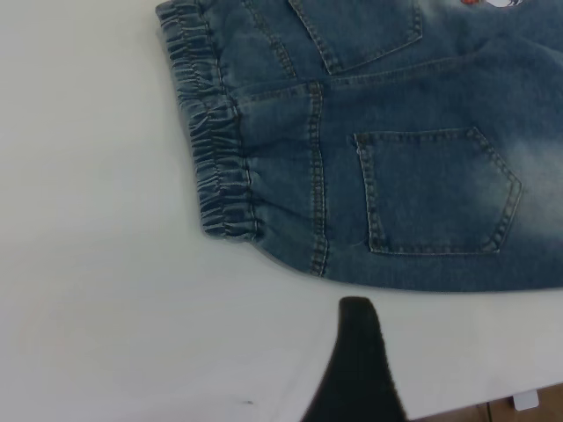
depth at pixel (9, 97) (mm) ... 460
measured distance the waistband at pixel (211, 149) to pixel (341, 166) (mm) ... 109
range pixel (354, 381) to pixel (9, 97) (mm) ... 463
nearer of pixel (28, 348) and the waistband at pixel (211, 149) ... pixel (28, 348)
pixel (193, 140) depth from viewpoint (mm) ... 448
